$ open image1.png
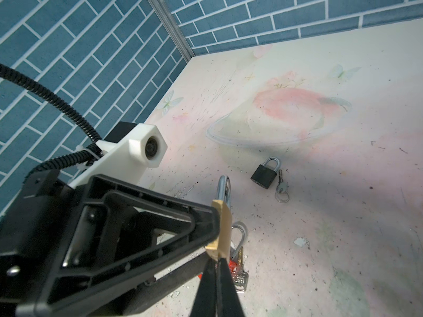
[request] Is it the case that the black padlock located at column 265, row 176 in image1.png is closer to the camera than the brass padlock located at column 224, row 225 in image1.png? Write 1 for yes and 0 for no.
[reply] 0
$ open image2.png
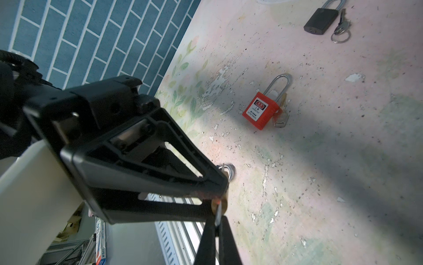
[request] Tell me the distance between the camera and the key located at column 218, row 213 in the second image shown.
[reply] 9.3 cm
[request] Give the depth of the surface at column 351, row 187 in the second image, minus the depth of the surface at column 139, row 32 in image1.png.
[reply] -45.8 cm
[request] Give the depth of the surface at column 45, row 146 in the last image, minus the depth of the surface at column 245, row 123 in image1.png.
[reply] -29.6 cm
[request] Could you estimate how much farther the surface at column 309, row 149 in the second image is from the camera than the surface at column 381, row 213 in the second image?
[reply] 5.4 cm
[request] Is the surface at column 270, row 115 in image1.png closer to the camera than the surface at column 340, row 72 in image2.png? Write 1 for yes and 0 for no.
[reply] 0
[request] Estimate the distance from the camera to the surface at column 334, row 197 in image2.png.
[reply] 16.7 cm
